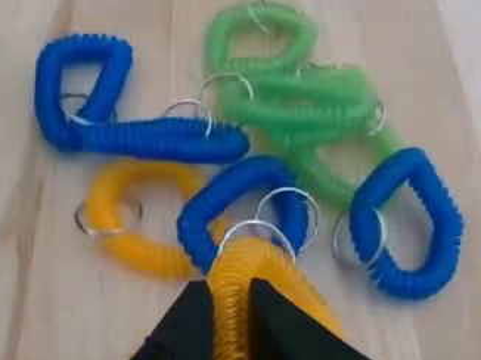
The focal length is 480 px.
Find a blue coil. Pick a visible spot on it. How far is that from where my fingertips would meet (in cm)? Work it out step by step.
Where the fingertips would meet: pixel (225, 300), depth ≈ 10.9 cm
Blue coil: pixel (418, 284), depth ≈ 17.2 cm
Ahead = object depth − fingertip depth = 17.2 − 10.9 = 6.3 cm
Right of the fingertips ≈ 7.6 cm
Down from the fingertips ≈ 0.5 cm
Straight-line distance = √(ahead² + right² + down²) = √(6.3² + 7.6² + 0.5²) = 9.9 cm
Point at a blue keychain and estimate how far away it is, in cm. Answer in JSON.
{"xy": [188, 140], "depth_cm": 18.0}
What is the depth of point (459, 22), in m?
0.245
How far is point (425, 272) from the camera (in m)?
0.175
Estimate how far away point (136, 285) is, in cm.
17.1
